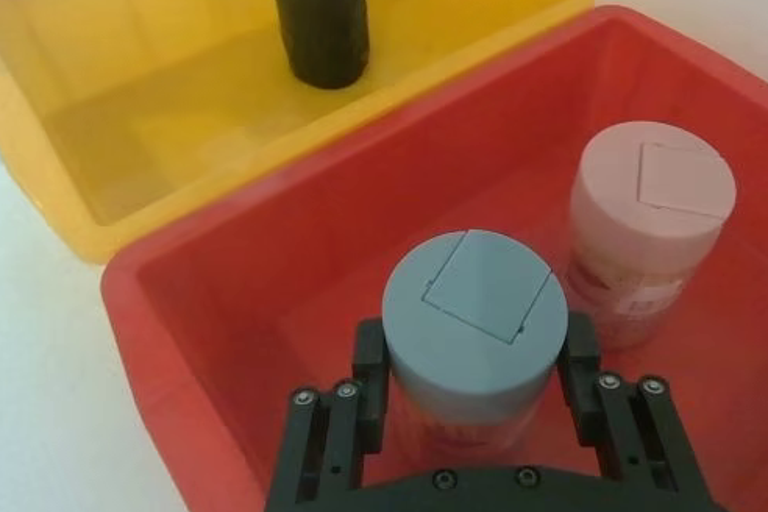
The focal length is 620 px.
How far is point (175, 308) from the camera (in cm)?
19.5
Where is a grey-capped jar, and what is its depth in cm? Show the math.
Pixel: (470, 327)
Endpoints: (423, 420), (513, 240)
Apparent span = sqrt((513 - 423)^2 + (420 - 240)^2) = 201 px
Actual span: about 5.1 cm
Distance = focal length * actual span / apparent span = 620 * 5.1 / 201 = 15.7 cm
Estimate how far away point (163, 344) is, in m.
0.163
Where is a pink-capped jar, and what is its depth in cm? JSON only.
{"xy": [647, 227], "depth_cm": 16.5}
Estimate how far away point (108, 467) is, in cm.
20.3
